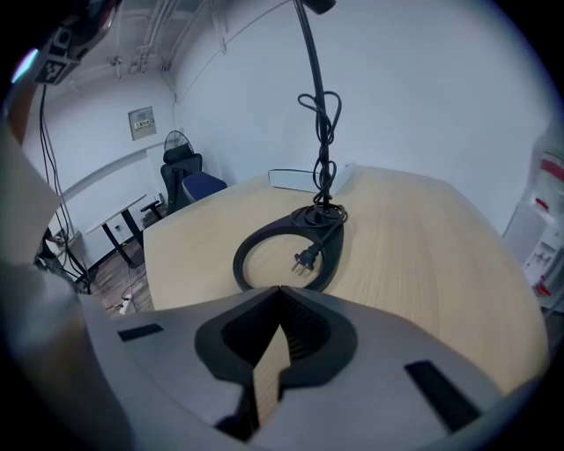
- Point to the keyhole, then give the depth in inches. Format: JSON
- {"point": null, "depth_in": null}
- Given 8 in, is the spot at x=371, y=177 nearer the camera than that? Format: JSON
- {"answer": false}
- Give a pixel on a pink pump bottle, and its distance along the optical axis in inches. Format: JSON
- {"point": null, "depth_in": null}
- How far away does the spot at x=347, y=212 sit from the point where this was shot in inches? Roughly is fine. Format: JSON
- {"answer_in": 11}
